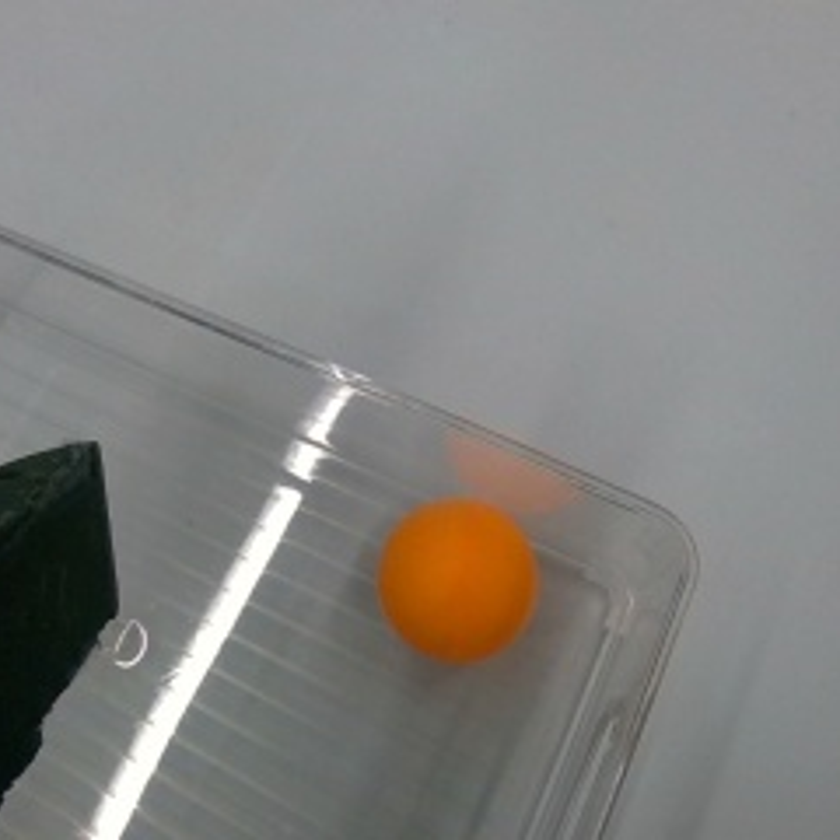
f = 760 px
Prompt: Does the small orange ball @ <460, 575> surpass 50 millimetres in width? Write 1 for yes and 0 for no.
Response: 0

